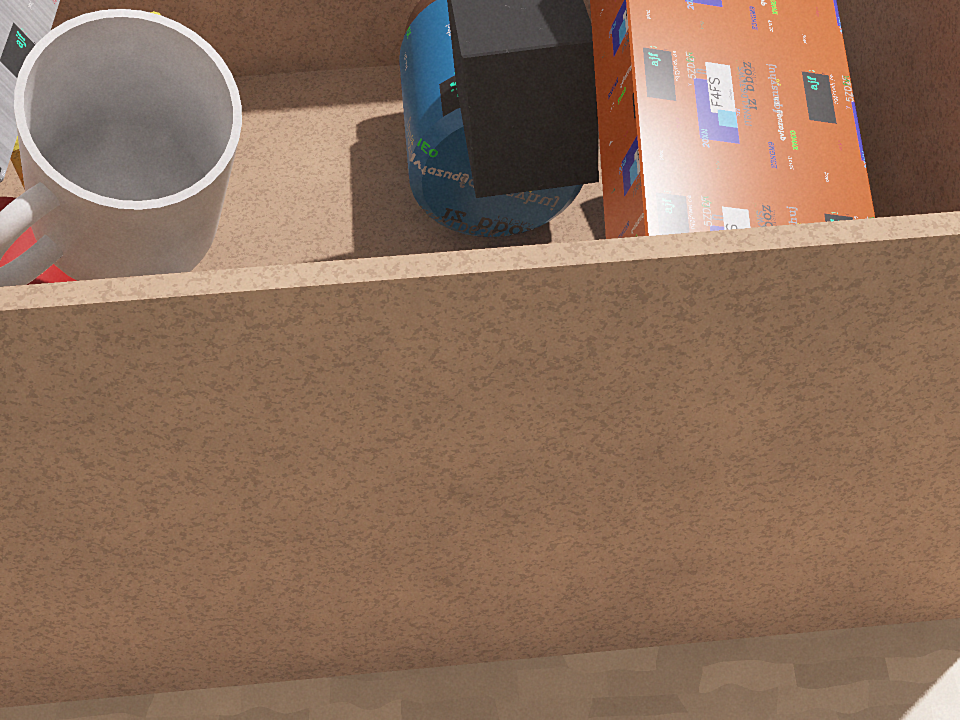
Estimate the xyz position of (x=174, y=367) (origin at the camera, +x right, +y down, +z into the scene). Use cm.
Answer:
(-8.5, 0.2, 34.5)

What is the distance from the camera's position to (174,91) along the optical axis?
47.3 centimetres

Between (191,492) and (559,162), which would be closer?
(191,492)

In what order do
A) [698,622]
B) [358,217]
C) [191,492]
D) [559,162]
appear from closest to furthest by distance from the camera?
[191,492] < [698,622] < [559,162] < [358,217]

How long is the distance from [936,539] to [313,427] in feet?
0.774

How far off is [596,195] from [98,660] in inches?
13.79

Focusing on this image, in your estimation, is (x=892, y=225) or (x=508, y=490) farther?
(x=508, y=490)

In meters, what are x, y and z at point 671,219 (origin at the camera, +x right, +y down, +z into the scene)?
(0.062, -0.045, 0.403)

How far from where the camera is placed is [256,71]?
740 mm

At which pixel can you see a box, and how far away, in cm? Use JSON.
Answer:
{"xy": [526, 93], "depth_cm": 49.3}

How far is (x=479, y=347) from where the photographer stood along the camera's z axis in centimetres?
35.1

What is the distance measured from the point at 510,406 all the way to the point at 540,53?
0.565 ft

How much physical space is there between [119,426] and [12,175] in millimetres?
379

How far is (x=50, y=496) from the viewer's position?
385 millimetres

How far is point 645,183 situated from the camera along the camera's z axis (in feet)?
1.335

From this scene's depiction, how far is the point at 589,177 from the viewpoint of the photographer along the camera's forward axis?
0.524 meters

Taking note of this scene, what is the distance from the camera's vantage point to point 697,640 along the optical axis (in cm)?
49.7

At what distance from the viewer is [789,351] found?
1.196 ft
